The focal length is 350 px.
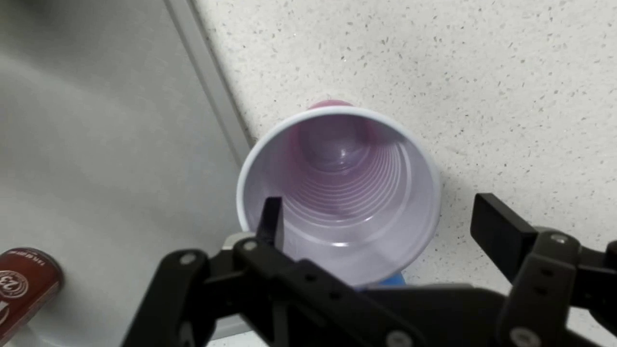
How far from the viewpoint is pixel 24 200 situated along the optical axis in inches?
11.59

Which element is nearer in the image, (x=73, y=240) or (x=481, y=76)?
(x=481, y=76)

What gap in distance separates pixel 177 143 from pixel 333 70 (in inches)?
5.19

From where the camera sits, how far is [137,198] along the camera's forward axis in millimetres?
290

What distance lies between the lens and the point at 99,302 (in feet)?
1.085

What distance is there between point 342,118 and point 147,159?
0.156 m

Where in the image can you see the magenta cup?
[337, 217]

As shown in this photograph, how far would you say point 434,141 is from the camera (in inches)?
10.53

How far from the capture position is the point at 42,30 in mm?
246

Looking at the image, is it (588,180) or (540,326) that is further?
(588,180)

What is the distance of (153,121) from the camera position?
266 millimetres

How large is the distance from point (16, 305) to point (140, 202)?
11.8cm

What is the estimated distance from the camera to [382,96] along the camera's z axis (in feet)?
0.841

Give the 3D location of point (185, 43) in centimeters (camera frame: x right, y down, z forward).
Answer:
(-8.8, -8.8, 24.5)

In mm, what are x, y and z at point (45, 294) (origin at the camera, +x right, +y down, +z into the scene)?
(-228, 107, 301)

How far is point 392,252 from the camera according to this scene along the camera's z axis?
0.604 feet

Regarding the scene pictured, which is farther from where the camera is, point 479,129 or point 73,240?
point 73,240

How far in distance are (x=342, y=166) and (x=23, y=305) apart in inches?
10.81
